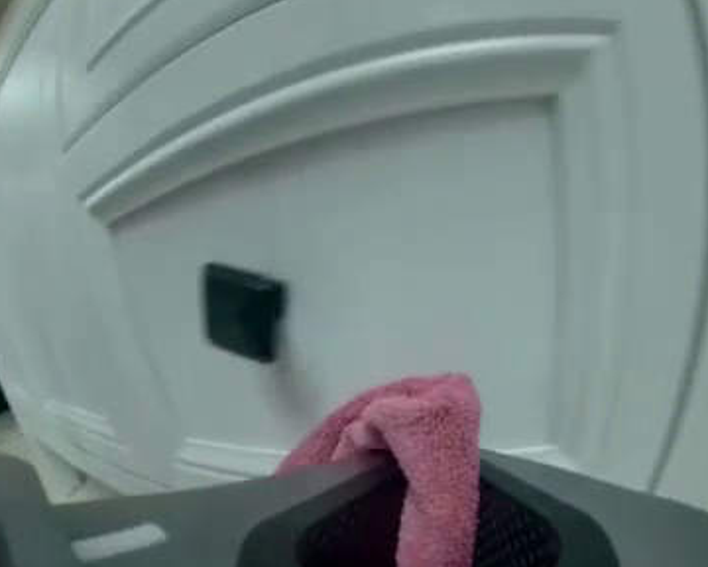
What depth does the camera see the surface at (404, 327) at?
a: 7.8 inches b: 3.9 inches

b

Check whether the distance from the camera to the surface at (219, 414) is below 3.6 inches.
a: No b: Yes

a

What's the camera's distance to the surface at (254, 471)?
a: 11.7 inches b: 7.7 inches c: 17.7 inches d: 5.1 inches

d

